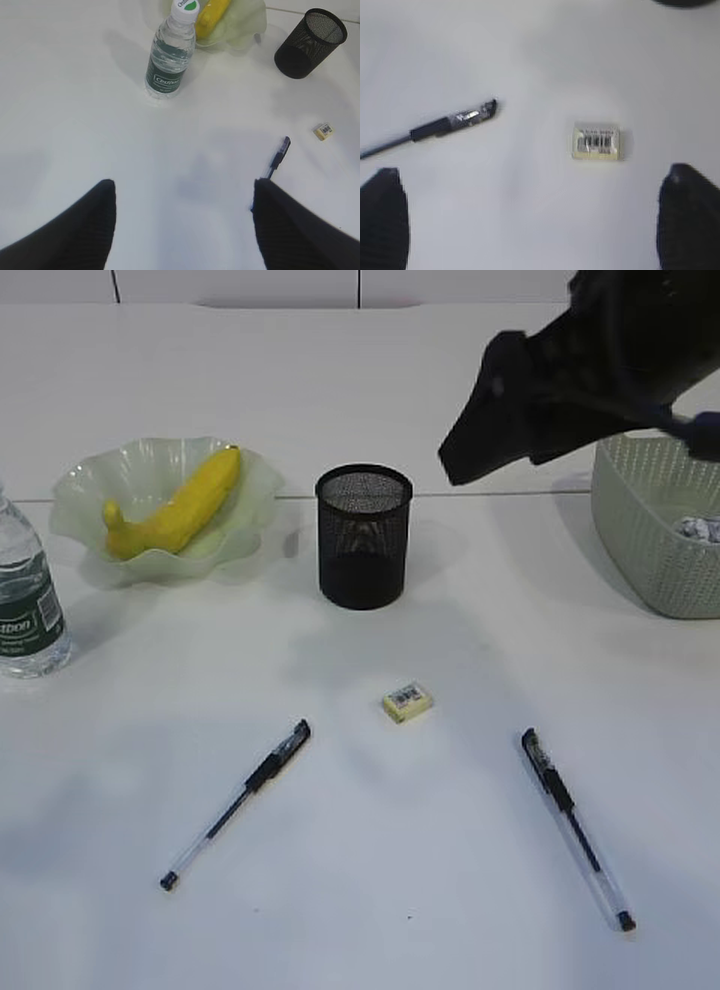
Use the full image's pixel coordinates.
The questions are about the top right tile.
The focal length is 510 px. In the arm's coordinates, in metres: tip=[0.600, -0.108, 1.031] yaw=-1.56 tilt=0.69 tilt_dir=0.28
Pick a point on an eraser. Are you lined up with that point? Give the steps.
Eraser: at (595, 141)
Spot straight below the gripper: (598, 188)
Gap right in the picture ≈ -0.001 m
Gap up in the picture ≈ 0.031 m
Picture right, in the arm's axes = (cos(yaw), sin(yaw)) = (cos(-1.56), sin(-1.56)) = (0.011, -1.000)
Picture up, in the arm's axes = (-sin(yaw), cos(yaw)) = (1.000, 0.011)
Move = gap right × picture right + gap up × picture up = -0.001 × (0.011, -1.000) + 0.031 × (1.000, 0.011) = (0.031, 0.001) m
Goal = tip + move = (0.600, -0.108) + (0.031, 0.001) = (0.631, -0.107) m
Length of the move = √(0.031² + 0.001²) = 0.031 m
Lined up (within 0.02 m)? 0.031 ≥ 0.02, so no
